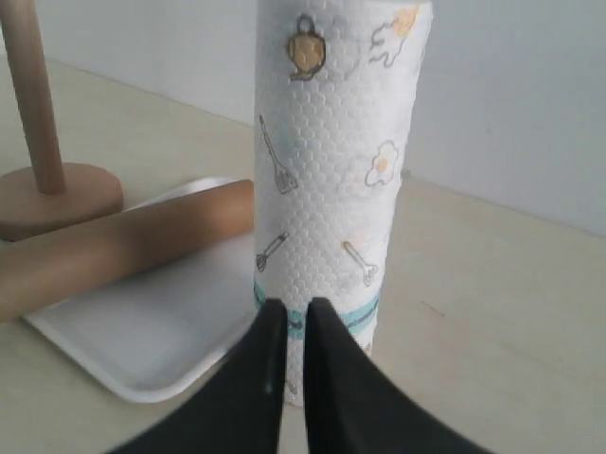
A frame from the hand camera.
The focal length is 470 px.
### Looking at this photo, what's the depth of the roll seen at (336, 160)? Answer in meters. A rough figure will do. Format: JSON
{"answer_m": 0.22}

### Roughly how far is point (187, 46) from the roll seen at (336, 160) in the actual scene? Answer in meters. A rough figure will do. Format: JSON
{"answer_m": 0.61}

### Which lies at the greater depth: point (356, 323) or point (42, 270)? Format: JSON
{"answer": "point (42, 270)"}

### How far does the camera sit from point (453, 244)? Answer in meters. A rough figure will do. Format: JSON
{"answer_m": 0.49}

### Tell me the distance between the camera and point (134, 129). Answer in meters. A rough figure will do. Format: JSON
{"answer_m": 0.69}

### From point (56, 312), how far is point (42, 270)? Answer in meters. A rough figure will do. Format: JSON
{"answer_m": 0.05}

